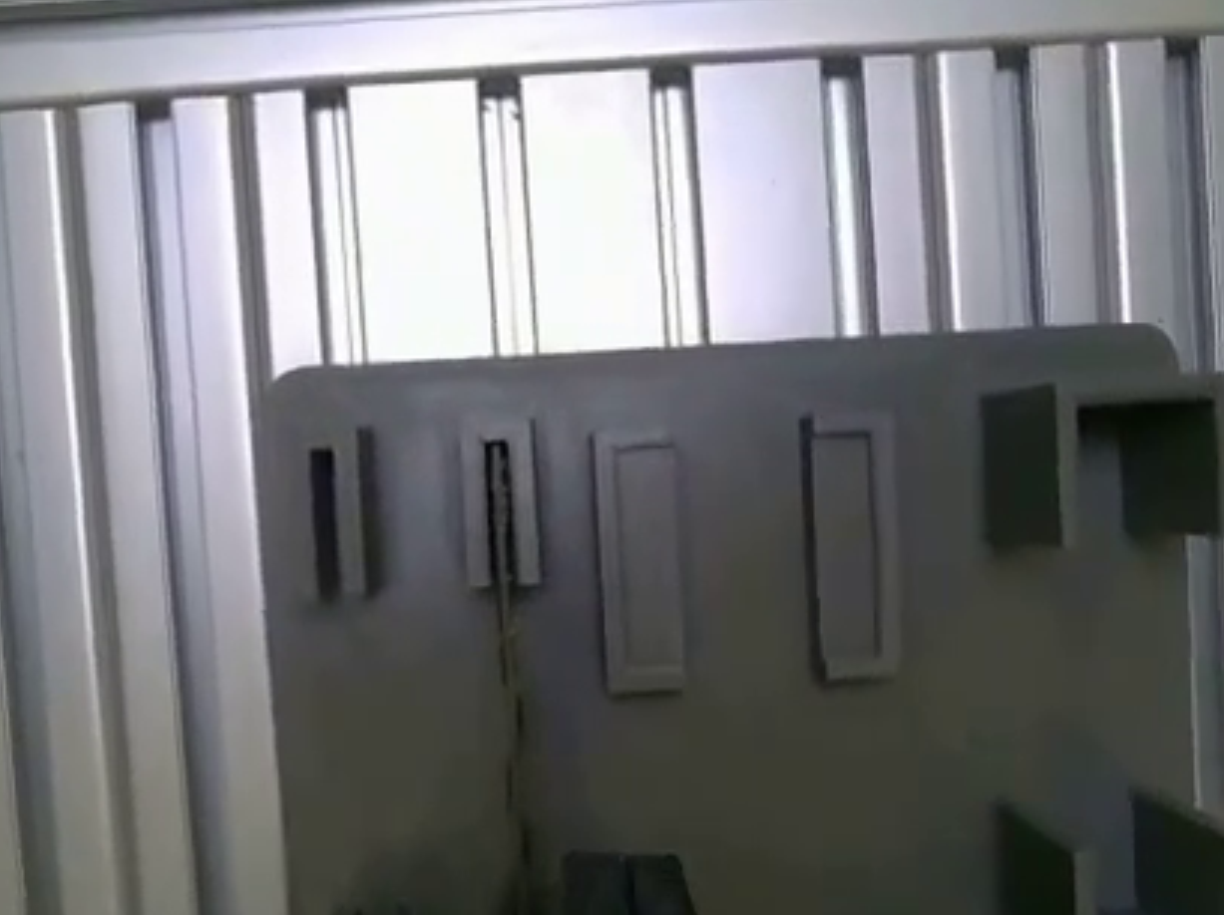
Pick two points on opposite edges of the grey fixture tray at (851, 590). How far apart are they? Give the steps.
Actual size ≈ 20.8 cm
Edge pixels: (277, 694), (1186, 664)
Size in pixels = √((1186 - 277)² + (694 - 664)²) = 909 px
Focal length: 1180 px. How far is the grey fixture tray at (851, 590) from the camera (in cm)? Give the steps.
Distance from the camera = focal length × actual size / size in pixels = 1180 × 20.8 / 909 = 27.0 cm
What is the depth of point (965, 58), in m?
0.272
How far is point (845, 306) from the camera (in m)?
0.273
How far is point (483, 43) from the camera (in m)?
0.270
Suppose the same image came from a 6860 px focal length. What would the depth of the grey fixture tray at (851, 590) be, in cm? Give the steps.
Distance from the camera = focal length × actual size / size in pixels = 6860 × 20.8 / 909 = 157.0 cm
